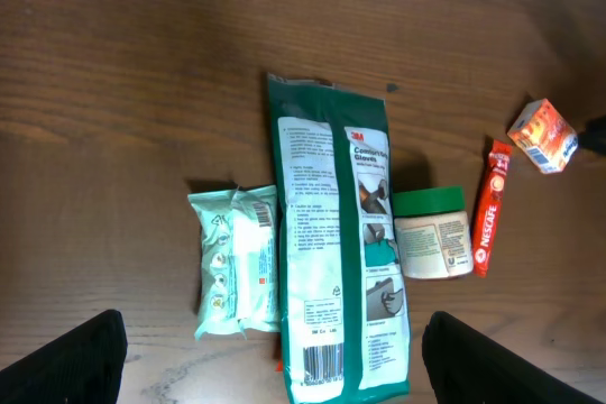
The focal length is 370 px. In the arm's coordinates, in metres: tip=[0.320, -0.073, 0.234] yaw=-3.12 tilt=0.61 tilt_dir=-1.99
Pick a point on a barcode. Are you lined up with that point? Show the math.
Barcode: pixel (322, 358)
Going straight down, the gripper lands at: (193, 263)
Error right in the image ≈ 0.099 m
Error up in the image ≈ -0.073 m
Image right, in the arm's axes = (cos(yaw), sin(yaw)) = (cos(-3.12), sin(-3.12)) = (-1.000, -0.022)
Image up, in the arm's axes = (-sin(yaw), cos(yaw)) = (0.022, -1.000)
Move = error right × image right + error up × image up = 0.099 × (-1.000, -0.022) + (-0.073) × (0.022, -1.000) = (-0.101, 0.071) m
New position = tip + move = (0.320, -0.073) + (-0.101, 0.071) = (0.219, -0.002) m
Length of the move = √((-0.101)² + 0.071²) = 0.123 m
Lined up (within 0.02 m)? 0.123 ≥ 0.02, so no
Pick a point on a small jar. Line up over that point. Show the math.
Small jar: pixel (430, 213)
Going straight down, the gripper lands at: (193, 263)
Error right in the image ≈ 0.202 m
Error up in the image ≈ 0.047 m
Image right, in the arm's axes = (cos(yaw), sin(yaw)) = (cos(-3.12), sin(-3.12)) = (-1.000, -0.022)
Image up, in the arm's axes = (-sin(yaw), cos(yaw)) = (0.022, -1.000)
Move = error right × image right + error up × image up = 0.202 × (-1.000, -0.022) + 0.047 × (0.022, -1.000) = (-0.201, -0.051) m
New position = tip + move = (0.320, -0.073) + (-0.201, -0.051) = (0.119, -0.124) m
Length of the move = √((-0.201)² + (-0.051)²) = 0.207 m
Lined up before moving (within 0.02 m)? 0.207 ≥ 0.02, so no
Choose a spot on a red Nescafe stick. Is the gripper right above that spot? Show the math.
Red Nescafe stick: pixel (497, 167)
Going straight down, the gripper lands at: (193, 263)
Error right in the image ≈ 0.330 m
Error up in the image ≈ 0.104 m
Image right, in the arm's axes = (cos(yaw), sin(yaw)) = (cos(-3.12), sin(-3.12)) = (-1.000, -0.022)
Image up, in the arm's axes = (-sin(yaw), cos(yaw)) = (0.022, -1.000)
Move = error right × image right + error up × image up = 0.330 × (-1.000, -0.022) + 0.104 × (0.022, -1.000) = (-0.328, -0.111) m
New position = tip + move = (0.320, -0.073) + (-0.328, -0.111) = (-0.008, -0.184) m
Length of the move = √((-0.328)² + (-0.111)²) = 0.346 m
Lined up (within 0.02 m)? 0.346 ≥ 0.02, so no
